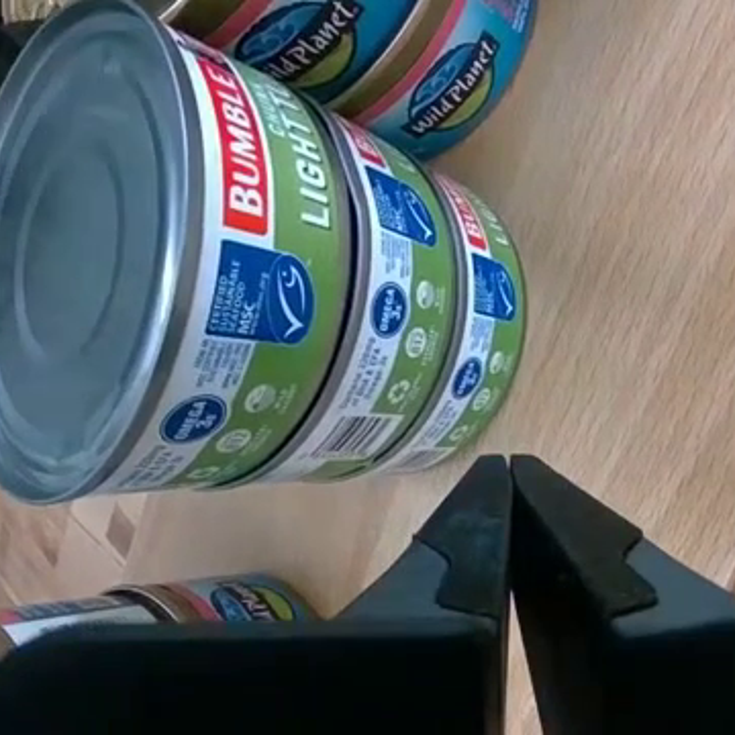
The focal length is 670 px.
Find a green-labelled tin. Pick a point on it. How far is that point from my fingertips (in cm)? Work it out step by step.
Where the fingertips would meet: pixel (514, 481), depth ≈ 10.9 cm
Green-labelled tin: pixel (464, 407), depth ≈ 15.8 cm
Forward = object depth − fingertip depth = 15.8 − 10.9 = 4.9 cm
Right of the fingertips ≈ -0.7 cm
Down from the fingertips ≈ -0.9 cm
Distance = √(forward² + right² + down²) = √(4.9² + (-0.7)² + (-0.9)²) = 5.0 cm
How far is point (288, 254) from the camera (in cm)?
11.1
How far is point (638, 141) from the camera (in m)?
0.16
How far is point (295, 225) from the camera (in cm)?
11.2
